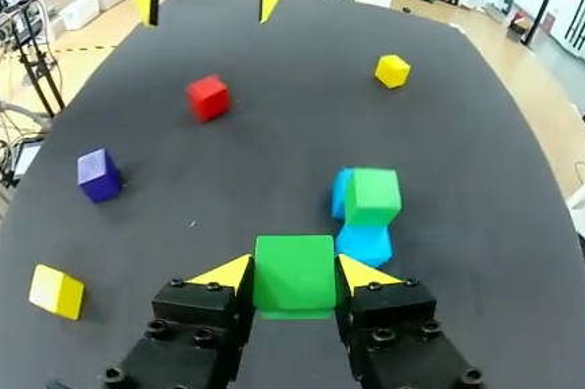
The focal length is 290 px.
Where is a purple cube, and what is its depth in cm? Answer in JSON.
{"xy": [99, 177], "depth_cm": 18.7}
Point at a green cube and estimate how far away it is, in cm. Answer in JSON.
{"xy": [372, 204], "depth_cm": 17.2}
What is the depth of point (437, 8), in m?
3.041
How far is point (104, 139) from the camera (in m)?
0.246
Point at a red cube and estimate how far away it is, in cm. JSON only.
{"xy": [207, 93], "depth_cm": 26.2}
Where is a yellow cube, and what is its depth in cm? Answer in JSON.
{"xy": [393, 70], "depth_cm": 33.9}
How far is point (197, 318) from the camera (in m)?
0.062
